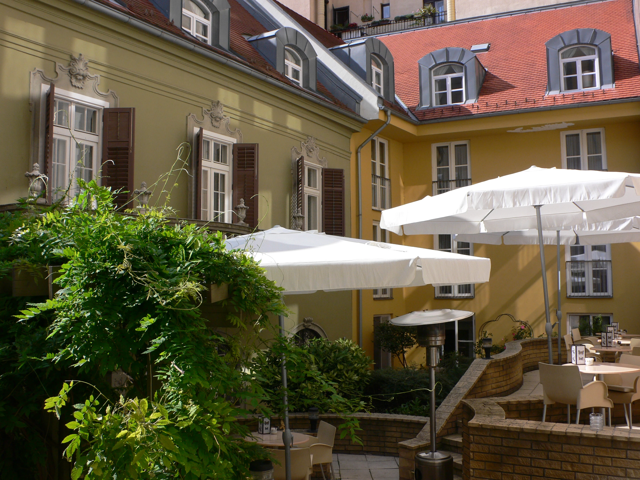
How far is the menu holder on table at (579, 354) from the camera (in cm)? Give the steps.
Edges: (578, 344), (578, 364)
True span: about 24.3 cm
Span in pixels = 364 - 344 = 20 px
Focal length: about 610 px
Depth = focal length * true span / span in pixels = 610 * 24.3 / 20 = 741.1 cm
